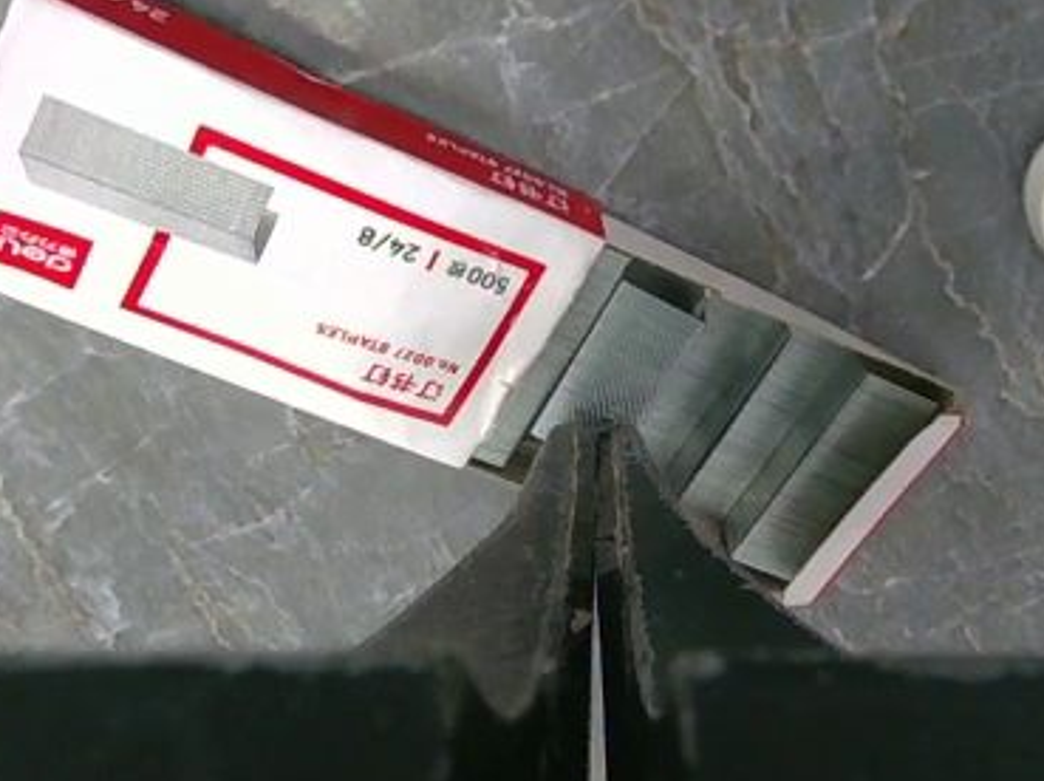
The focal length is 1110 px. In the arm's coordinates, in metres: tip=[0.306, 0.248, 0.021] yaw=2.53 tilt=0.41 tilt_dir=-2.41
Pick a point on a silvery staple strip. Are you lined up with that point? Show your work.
Silvery staple strip: pixel (89, 157)
Spot straight below the gripper: (591, 441)
Gap right in the image ~ -0.055 m
Gap up in the image ~ 0.045 m
Image right, in the arm's axes = (cos(yaw), sin(yaw)) = (cos(2.53), sin(2.53)) = (-0.819, 0.574)
Image up, in the arm's axes = (-sin(yaw), cos(yaw)) = (-0.574, -0.819)
Move = gap right * image right + gap up * image up = -0.055 * (-0.819, 0.574) + 0.045 * (-0.574, -0.819) = (0.019, -0.068) m
Target = tip + move = (0.306, 0.248) + (0.019, -0.068) = (0.325, 0.180) m
Length of the move = sqrt(0.019**2 + (-0.068)**2) = 0.071 m
Lined up (within 0.02 m)? 0.071 >= 0.02, so no
